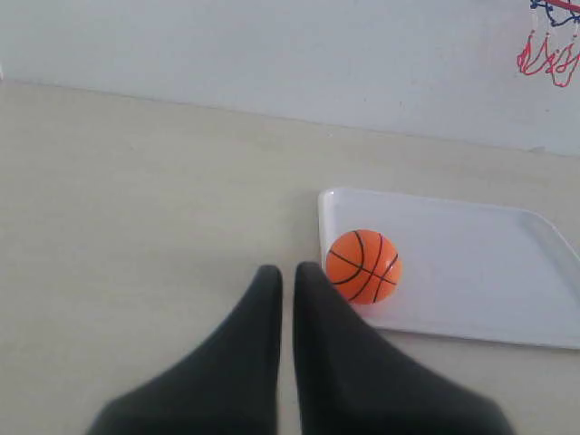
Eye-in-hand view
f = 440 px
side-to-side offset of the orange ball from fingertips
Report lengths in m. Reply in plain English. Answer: With respect to the gripper tips, the lateral displacement of the orange ball is 0.055 m right.
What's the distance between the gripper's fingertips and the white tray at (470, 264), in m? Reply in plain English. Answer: Measured at the fingertips, my distance to the white tray is 0.368 m.
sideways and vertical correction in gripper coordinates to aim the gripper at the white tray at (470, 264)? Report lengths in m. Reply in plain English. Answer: In gripper coordinates, pointing the fingers straight at the white tray at (470, 264) calls for a shift of 0.177 m right and 0.144 m down.
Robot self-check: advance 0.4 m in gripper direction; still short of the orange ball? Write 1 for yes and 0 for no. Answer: 0
